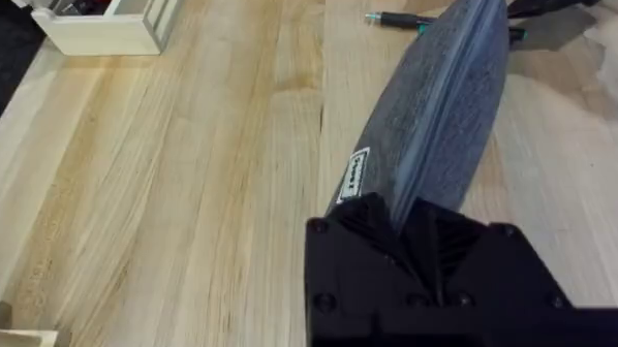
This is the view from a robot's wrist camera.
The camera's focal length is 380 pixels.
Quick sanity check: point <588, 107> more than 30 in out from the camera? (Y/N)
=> N.
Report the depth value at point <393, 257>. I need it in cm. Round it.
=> 12 cm.
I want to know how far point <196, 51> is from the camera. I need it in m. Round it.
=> 0.38 m.
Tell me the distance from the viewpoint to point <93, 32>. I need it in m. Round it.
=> 0.36 m.
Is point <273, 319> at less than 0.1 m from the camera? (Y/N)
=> N.
